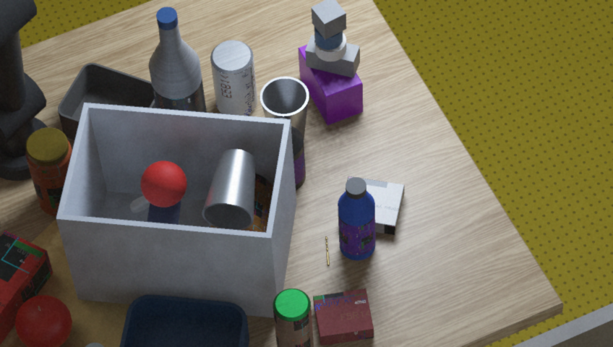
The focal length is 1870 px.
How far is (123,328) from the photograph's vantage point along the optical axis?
266.8 centimetres

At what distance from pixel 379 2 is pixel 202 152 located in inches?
62.25

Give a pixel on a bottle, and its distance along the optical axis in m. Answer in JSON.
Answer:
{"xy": [356, 220], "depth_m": 2.691}

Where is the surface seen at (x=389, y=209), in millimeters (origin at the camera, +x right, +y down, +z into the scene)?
(124, 54, 2799)

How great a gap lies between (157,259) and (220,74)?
0.353m

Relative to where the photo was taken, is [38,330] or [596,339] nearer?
[596,339]

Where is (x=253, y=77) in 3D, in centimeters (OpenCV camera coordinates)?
(-8.2, -14.8, 288.0)

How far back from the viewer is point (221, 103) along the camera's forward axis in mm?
2911

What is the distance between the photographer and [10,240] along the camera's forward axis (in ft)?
9.009

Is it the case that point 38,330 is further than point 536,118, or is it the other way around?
point 536,118

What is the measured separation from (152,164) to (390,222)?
0.372 metres

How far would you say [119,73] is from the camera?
2.921m

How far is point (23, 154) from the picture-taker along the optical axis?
2.864 m

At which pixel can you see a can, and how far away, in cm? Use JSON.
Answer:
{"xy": [234, 78], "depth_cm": 284.6}

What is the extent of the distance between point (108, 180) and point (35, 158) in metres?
0.151

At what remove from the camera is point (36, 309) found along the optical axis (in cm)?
266.7

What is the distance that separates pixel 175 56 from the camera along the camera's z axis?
2.721 m

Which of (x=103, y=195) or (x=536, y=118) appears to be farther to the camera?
(x=536, y=118)

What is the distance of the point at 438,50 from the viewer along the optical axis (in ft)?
13.667
